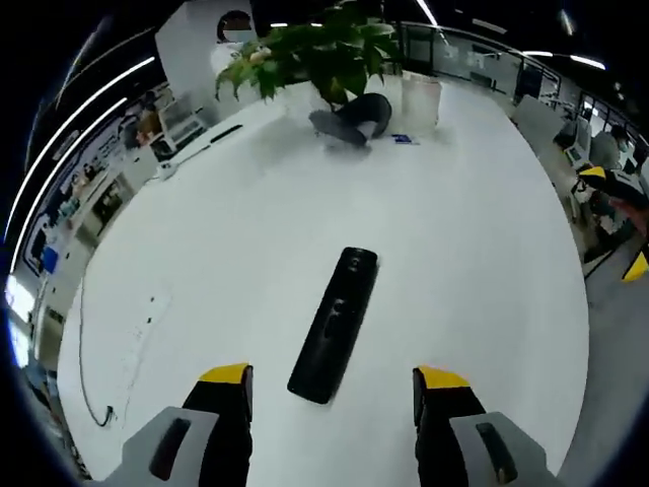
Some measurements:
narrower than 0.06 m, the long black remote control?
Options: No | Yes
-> Yes
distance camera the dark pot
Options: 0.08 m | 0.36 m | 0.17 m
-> 0.36 m
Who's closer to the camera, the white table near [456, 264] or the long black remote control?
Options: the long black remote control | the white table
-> the long black remote control
